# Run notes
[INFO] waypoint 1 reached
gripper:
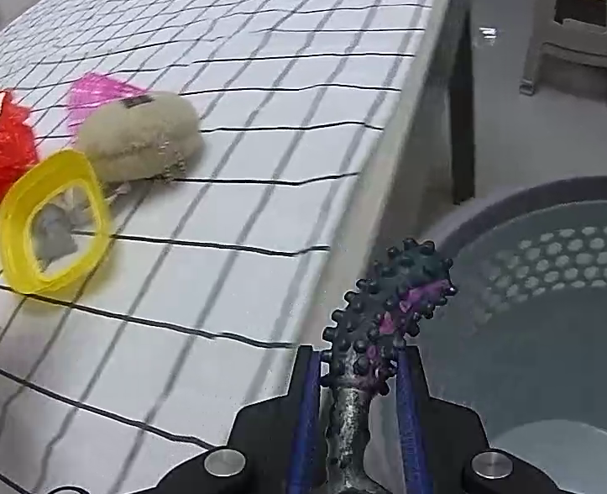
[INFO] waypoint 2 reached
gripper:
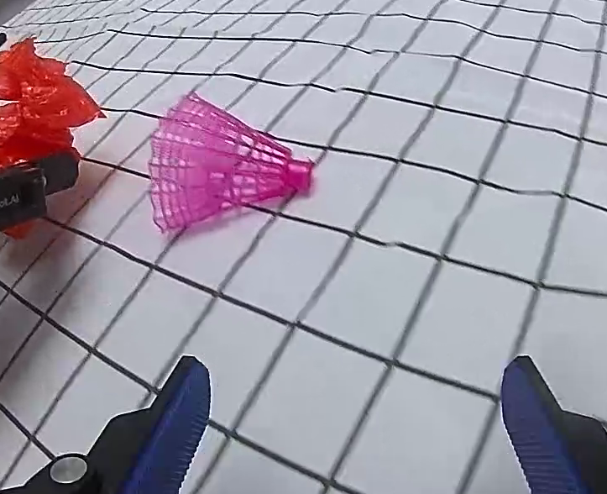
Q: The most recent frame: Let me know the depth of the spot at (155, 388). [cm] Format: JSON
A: {"result_cm": 18.6}
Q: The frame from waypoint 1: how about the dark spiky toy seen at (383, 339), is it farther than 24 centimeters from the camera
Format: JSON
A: {"result": false}
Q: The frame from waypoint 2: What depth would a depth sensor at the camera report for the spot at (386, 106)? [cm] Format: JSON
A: {"result_cm": 26.3}
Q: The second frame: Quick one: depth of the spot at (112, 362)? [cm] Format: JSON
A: {"result_cm": 19.8}
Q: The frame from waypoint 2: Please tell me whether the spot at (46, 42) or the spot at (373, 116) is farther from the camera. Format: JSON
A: {"result": "spot at (46, 42)"}
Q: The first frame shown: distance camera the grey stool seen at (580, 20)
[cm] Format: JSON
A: {"result_cm": 133.0}
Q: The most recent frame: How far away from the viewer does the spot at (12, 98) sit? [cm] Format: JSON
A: {"result_cm": 22.6}
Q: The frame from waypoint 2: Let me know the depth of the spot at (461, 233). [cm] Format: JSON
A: {"result_cm": 19.9}
